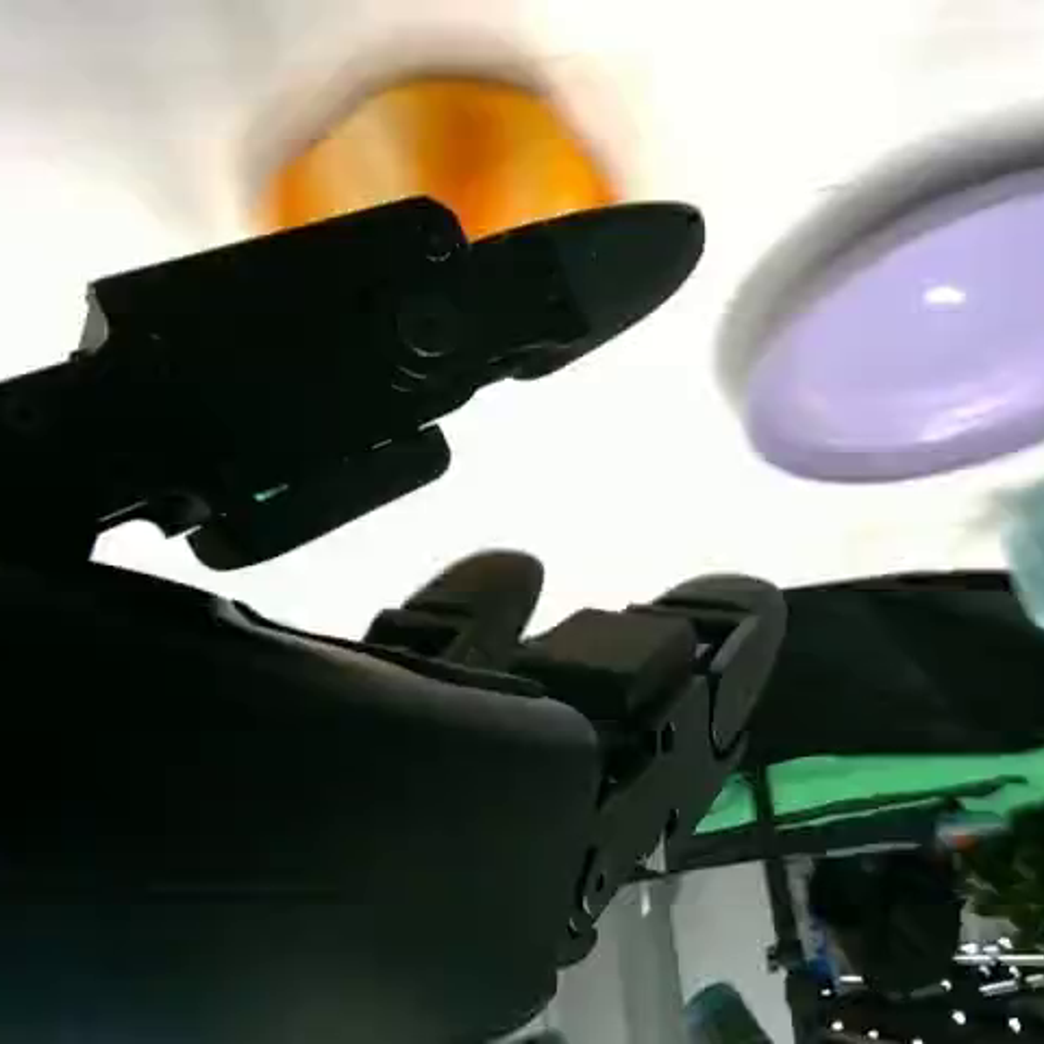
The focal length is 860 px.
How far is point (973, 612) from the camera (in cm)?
104.6
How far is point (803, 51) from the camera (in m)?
0.221
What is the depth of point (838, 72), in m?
0.229
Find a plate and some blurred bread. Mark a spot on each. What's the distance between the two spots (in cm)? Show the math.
Plate: at (986, 327), depth ≈ 35.7 cm
Blurred bread: at (444, 151), depth ≈ 21.0 cm
Difference in the image plane ≈ 19.8 cm
Depth difference = 35.7 - 21.0 = 14.7 cm
Straight-line distance = √(difference in the image plane² + depth difference²) = √(19.8² + 14.7²) = 24.7 cm
